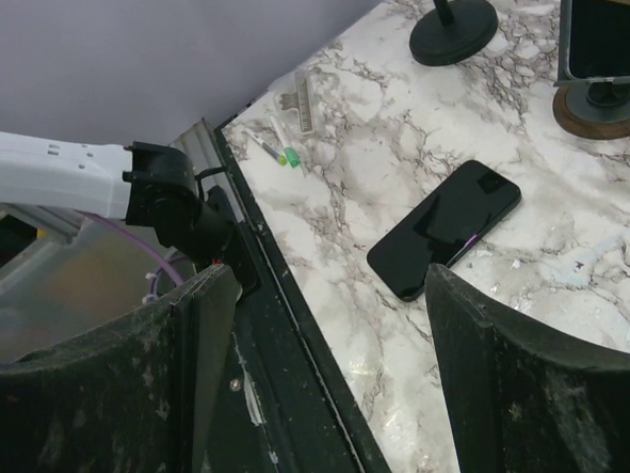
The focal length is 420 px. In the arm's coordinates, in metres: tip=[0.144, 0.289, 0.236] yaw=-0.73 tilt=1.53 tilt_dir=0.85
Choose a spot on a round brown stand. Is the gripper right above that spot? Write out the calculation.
Round brown stand: pixel (622, 114)
Going straight down, the gripper lands at: (465, 410)
Gap right in the picture ~ 0.185 m
Gap up in the picture ~ 0.218 m
Picture right, in the arm's axes = (cos(yaw), sin(yaw)) = (cos(-0.73), sin(-0.73)) = (0.745, -0.667)
Picture up, in the arm's axes = (-sin(yaw), cos(yaw)) = (0.667, 0.745)
Move = gap right * picture right + gap up * picture up = 0.185 * (0.745, -0.667) + 0.218 * (0.667, 0.745) = (0.283, 0.039) m
New position = tip + move = (0.144, 0.289) + (0.283, 0.039) = (0.427, 0.328) m
Length of the move = sqrt(0.283**2 + 0.039**2) = 0.286 m
Lined up (within 0.02 m)? 0.286 >= 0.02, so no
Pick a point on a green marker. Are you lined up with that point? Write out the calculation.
Green marker: pixel (290, 153)
Going straight down, the gripper lands at: (465, 410)
Gap right in the picture ~ -0.163 m
Gap up in the picture ~ 0.331 m
Picture right, in the arm's axes = (cos(yaw), sin(yaw)) = (cos(-0.73), sin(-0.73)) = (0.745, -0.667)
Picture up, in the arm's axes = (-sin(yaw), cos(yaw)) = (0.667, 0.745)
Move = gap right * picture right + gap up * picture up = -0.163 * (0.745, -0.667) + 0.331 * (0.667, 0.745) = (0.099, 0.355) m
New position = tip + move = (0.144, 0.289) + (0.099, 0.355) = (0.243, 0.644) m
Length of the move = sqrt(0.099**2 + 0.355**2) = 0.369 m
Lined up (within 0.02 m)? 0.369 >= 0.02, so no
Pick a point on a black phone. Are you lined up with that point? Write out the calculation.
Black phone: pixel (474, 195)
Going straight down, the gripper lands at: (465, 410)
Gap right in the picture ~ 0.046 m
Gap up in the picture ~ 0.179 m
Picture right, in the arm's axes = (cos(yaw), sin(yaw)) = (cos(-0.73), sin(-0.73)) = (0.745, -0.667)
Picture up, in the arm's axes = (-sin(yaw), cos(yaw)) = (0.667, 0.745)
Move = gap right * picture right + gap up * picture up = 0.046 * (0.745, -0.667) + 0.179 * (0.667, 0.745) = (0.154, 0.103) m
New position = tip + move = (0.144, 0.289) + (0.154, 0.103) = (0.298, 0.392) m
Length of the move = sqrt(0.154**2 + 0.103**2) = 0.185 m
Lined up (within 0.02 m)? 0.185 >= 0.02, so no
